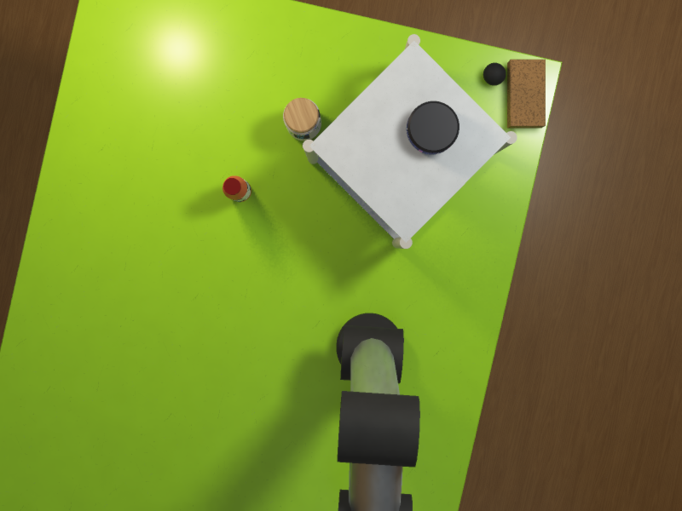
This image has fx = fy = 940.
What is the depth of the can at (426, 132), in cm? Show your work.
True size ≈ 8.7 cm
Edge pixels: (413, 146), (451, 108)
Size in pixels = √((451 - 413)² + (146 - 108)²) = 54 px
Distance = focal length · true size / size in pixels = 940 · 8.7 / 54 = 151.4 cm
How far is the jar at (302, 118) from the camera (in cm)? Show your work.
True size ≈ 7.9 cm
Edge pixels: (302, 98), (302, 140)
Size in pixels = 140 - 98 = 42 px
Distance = focal length · true size / size in pixels = 940 · 7.9 / 42 = 176.8 cm
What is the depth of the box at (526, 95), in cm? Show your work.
True size ≈ 12.6 cm
Edge pixels: (526, 60), (526, 127)
Size in pixels = 127 - 60 = 67 px
Distance = focal length · true size / size in pixels = 940 · 12.6 / 67 = 176.8 cm
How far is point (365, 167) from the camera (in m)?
1.560
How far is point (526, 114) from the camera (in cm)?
175.6
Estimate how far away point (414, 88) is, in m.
1.558
